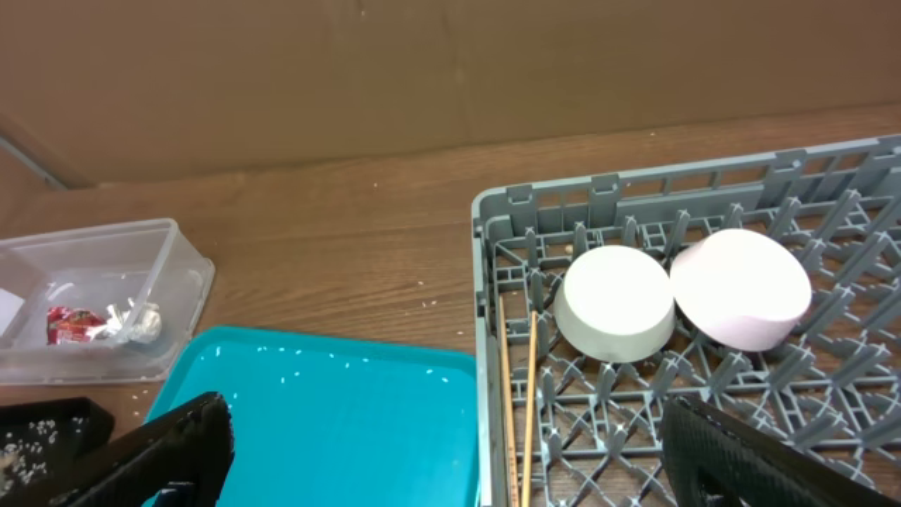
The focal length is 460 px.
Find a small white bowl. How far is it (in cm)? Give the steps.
Pixel: (614, 309)
Opposite edges: (555, 304), (673, 304)
Size in pixels = 673 - 555 = 118 px
Physical size ≈ 10.7 cm
Distance = focal length · physical size / size in pixels = 460 · 10.7 / 118 = 41.7 cm
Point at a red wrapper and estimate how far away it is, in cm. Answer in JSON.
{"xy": [71, 323], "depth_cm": 63.6}
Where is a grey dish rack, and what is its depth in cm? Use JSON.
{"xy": [814, 196], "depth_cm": 51.5}
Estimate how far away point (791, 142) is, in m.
0.608
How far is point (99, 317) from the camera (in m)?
0.646
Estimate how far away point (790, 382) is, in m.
0.409
